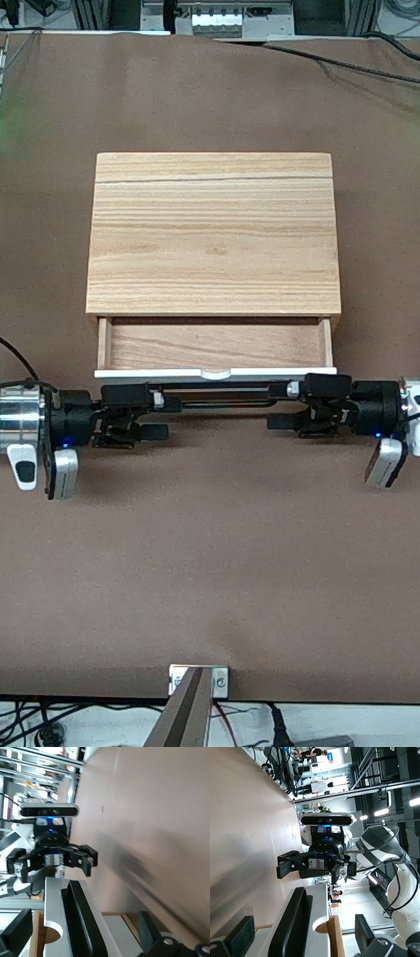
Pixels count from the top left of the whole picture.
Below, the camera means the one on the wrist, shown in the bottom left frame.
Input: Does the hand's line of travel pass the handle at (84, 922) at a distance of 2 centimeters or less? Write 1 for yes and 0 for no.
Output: 1
